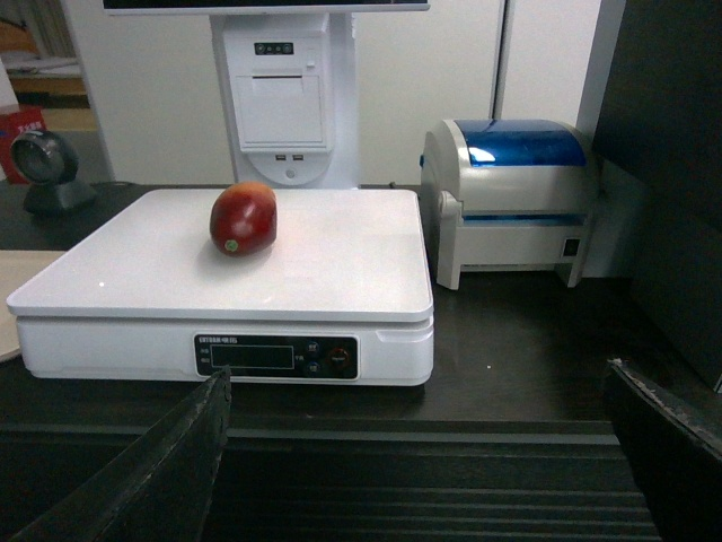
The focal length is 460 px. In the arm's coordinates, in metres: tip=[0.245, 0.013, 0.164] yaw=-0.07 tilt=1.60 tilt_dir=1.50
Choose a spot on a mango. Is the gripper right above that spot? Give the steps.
Mango: at (243, 217)
Where the gripper would land: below the image
Gap right in the image ≈ -0.122 m
Gap up in the image ≈ 0.299 m
Image right, in the arm's axes = (cos(yaw), sin(yaw)) = (cos(-0.07), sin(-0.07)) = (0.998, -0.070)
Image up, in the arm's axes = (-sin(yaw), cos(yaw)) = (0.070, 0.998)
Move = gap right × image right + gap up × image up = -0.122 × (0.998, -0.070) + 0.299 × (0.070, 0.998) = (-0.101, 0.307) m
Goal = tip + move = (0.245, 0.013) + (-0.101, 0.307) = (0.144, 0.320) m
Distance to move = √((-0.101)² + 0.307²) = 0.323 m
Lined up (within 0.02 m)? 0.323 ≥ 0.02, so no
